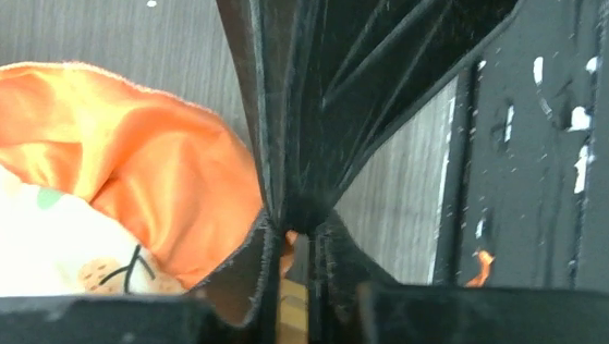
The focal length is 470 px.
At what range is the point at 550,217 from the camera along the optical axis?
0.251 m

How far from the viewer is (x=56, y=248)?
13.9cm

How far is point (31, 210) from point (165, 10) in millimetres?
184

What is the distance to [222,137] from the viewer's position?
0.165 m

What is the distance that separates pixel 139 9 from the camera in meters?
0.294

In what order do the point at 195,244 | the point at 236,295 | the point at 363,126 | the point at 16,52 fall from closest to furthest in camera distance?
1. the point at 236,295
2. the point at 363,126
3. the point at 195,244
4. the point at 16,52

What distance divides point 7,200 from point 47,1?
0.215 meters

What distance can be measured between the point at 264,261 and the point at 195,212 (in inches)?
2.96

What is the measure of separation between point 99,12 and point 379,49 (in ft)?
0.865

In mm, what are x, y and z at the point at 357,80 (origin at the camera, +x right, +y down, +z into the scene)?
(11, -19, 96)

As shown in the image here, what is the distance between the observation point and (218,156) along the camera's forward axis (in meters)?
0.166

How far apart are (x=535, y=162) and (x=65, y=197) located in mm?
228

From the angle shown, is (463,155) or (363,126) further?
(463,155)

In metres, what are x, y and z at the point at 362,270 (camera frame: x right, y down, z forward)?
(0.011, 0.019, 0.092)

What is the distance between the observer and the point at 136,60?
11.60 inches

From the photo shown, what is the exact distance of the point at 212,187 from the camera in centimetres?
16.8

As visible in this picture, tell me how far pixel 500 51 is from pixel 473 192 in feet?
0.262

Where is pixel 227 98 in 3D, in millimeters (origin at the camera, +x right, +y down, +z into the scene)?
(-47, -45, 284)

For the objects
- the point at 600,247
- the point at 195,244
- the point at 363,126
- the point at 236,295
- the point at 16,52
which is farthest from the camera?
the point at 16,52

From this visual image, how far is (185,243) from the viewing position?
16.3 centimetres

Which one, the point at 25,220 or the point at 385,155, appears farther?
the point at 385,155

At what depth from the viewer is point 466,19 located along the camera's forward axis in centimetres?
10.7

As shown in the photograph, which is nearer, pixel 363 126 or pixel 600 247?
pixel 363 126
